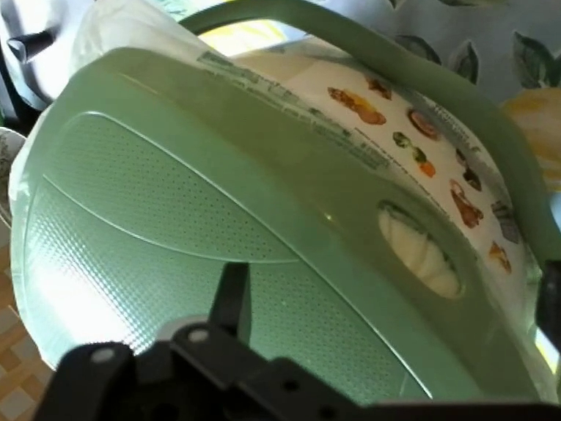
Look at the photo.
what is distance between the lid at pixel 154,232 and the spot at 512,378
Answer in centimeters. around 15 centimeters
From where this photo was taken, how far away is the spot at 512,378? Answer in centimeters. around 20 centimeters
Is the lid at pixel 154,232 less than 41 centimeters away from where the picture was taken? yes
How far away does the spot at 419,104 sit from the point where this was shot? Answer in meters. around 0.28 meters
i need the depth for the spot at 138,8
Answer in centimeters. around 22 centimeters
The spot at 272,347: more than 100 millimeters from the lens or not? yes
